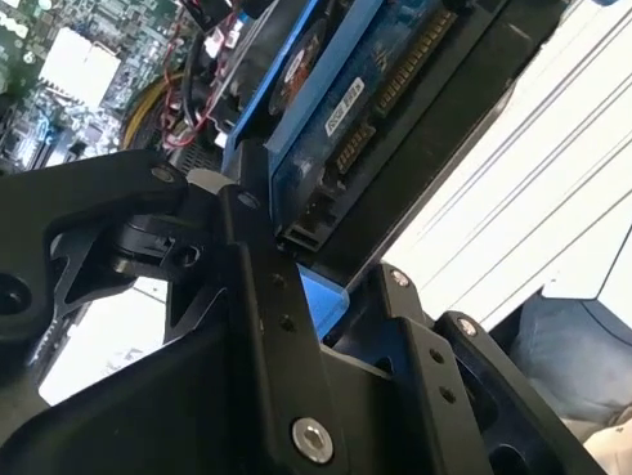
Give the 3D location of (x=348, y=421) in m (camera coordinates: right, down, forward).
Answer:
(0.005, 0.028, 0.081)

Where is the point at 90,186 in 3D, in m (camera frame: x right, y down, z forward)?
(-0.040, -0.009, 0.088)

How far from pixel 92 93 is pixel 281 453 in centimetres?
35.6

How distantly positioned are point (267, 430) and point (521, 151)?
42.5 centimetres

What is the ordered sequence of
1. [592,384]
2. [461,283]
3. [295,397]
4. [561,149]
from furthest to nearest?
[592,384] > [461,283] > [561,149] > [295,397]

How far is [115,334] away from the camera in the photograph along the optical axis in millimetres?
294

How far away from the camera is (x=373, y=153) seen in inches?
4.21

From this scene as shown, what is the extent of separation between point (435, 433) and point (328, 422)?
1.8cm

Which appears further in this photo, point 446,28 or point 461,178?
point 461,178

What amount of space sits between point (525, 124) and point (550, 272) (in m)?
0.164

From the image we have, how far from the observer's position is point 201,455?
0.210 ft

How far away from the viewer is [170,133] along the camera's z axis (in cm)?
29.8

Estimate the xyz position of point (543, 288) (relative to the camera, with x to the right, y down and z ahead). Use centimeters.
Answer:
(28.0, 6.3, 65.2)

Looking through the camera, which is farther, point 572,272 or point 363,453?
point 572,272

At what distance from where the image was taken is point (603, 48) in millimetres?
394

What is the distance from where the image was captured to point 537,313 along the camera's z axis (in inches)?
33.94

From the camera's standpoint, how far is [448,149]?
105 mm

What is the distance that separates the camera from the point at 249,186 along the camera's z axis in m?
0.123

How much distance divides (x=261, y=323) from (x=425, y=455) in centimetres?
3.0

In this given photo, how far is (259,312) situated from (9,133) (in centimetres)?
37.9

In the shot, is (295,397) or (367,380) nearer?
(295,397)

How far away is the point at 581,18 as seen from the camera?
382 mm

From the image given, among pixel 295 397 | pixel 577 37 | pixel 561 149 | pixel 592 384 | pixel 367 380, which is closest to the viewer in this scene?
pixel 295 397
